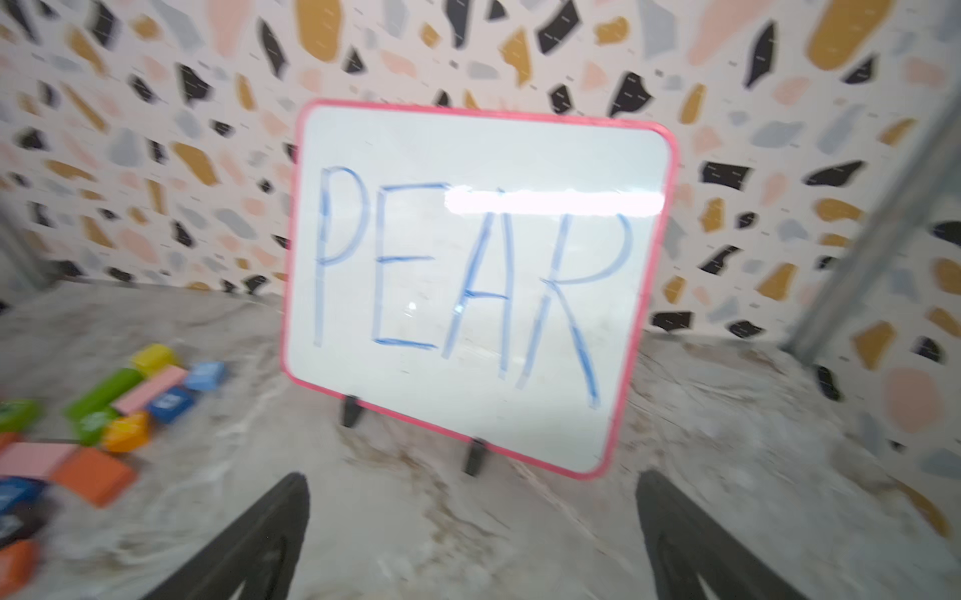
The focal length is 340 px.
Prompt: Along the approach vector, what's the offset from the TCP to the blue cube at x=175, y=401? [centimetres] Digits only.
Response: 20.9

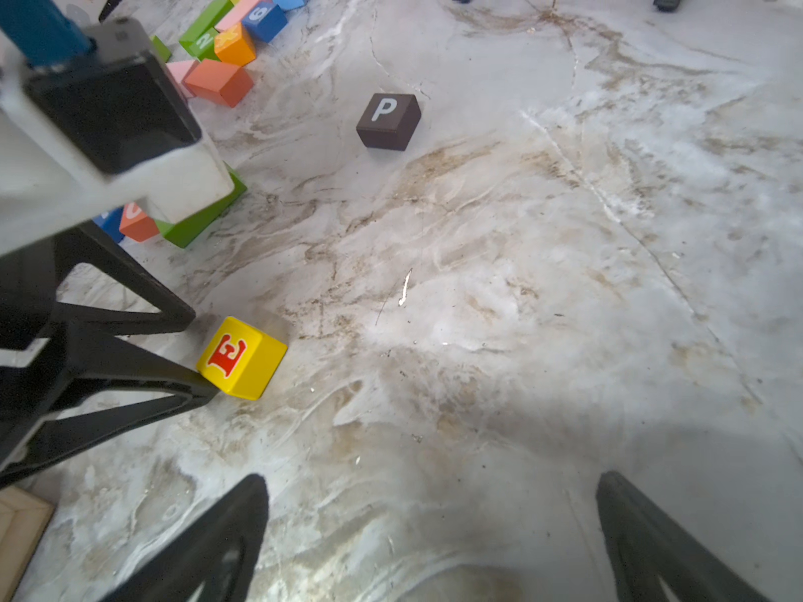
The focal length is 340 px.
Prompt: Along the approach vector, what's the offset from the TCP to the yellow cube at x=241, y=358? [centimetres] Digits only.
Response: 6.8

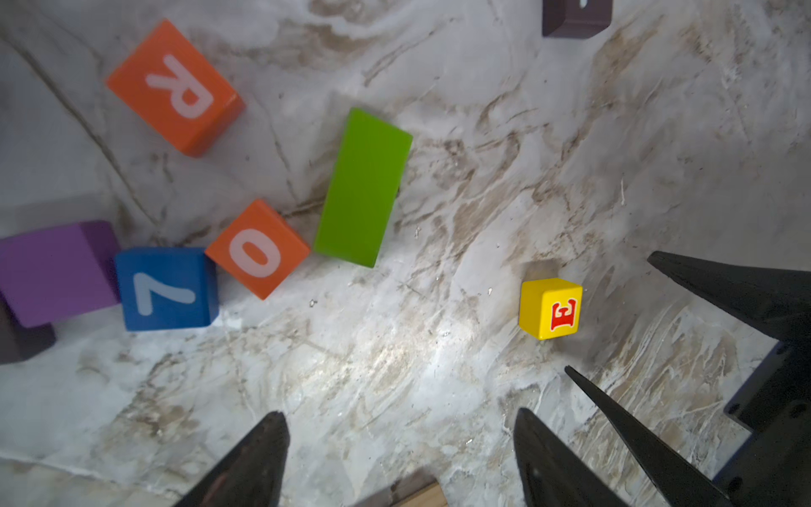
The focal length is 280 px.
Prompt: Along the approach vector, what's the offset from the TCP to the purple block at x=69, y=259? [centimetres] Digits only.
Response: 2.9

